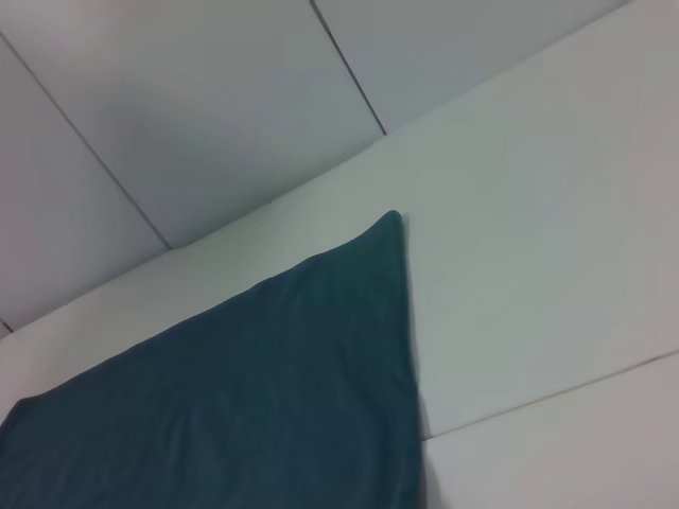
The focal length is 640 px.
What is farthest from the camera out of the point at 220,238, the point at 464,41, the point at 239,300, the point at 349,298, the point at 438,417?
the point at 220,238

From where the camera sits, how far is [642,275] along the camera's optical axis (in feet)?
1.32

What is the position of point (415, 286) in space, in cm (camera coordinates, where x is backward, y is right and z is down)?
(-53.2, 5.8, 2.5)

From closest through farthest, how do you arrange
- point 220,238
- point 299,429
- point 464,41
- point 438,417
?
point 438,417 → point 299,429 → point 464,41 → point 220,238

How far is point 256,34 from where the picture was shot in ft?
2.71

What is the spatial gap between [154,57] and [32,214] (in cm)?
34.5

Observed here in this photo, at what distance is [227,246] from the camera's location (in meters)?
0.89

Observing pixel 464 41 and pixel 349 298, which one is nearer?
pixel 349 298

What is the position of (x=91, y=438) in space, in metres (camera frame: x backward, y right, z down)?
(-0.620, -0.243, 0.174)

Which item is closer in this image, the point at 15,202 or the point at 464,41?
the point at 464,41

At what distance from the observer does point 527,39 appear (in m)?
0.80

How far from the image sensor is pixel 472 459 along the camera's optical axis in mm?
355

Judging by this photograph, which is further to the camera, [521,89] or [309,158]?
[309,158]

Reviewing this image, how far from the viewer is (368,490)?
37.2 centimetres

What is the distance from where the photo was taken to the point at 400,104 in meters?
0.86

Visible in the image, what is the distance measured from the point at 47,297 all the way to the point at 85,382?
0.42m

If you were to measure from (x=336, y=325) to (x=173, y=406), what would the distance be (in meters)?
0.17

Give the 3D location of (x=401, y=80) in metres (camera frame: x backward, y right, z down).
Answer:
(-0.841, 0.073, -0.231)

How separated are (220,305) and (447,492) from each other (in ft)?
1.40

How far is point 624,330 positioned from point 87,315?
81.5 cm

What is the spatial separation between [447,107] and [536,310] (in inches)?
19.30

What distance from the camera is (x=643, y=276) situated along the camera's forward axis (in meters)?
0.40

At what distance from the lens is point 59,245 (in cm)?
103.8
